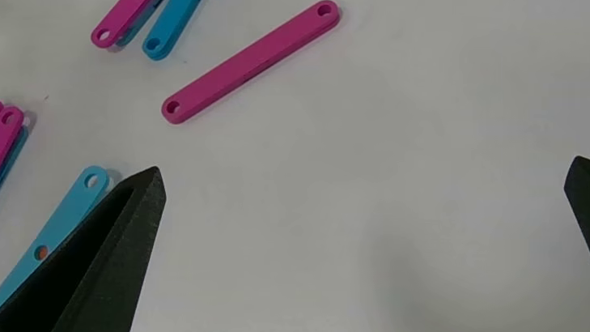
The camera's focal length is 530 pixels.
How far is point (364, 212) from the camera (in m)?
0.281
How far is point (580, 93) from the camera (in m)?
0.281
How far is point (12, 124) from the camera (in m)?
0.346
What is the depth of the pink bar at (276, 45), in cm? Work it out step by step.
Physical size ≈ 12.8 cm
Edge pixels: (164, 116), (338, 7)
Size in the image = √((338 - 164)² + (116 - 7)²) = 205 px
Depth = focal length × physical size / size in the image = 530 × 12.8 / 205 = 33.1 cm
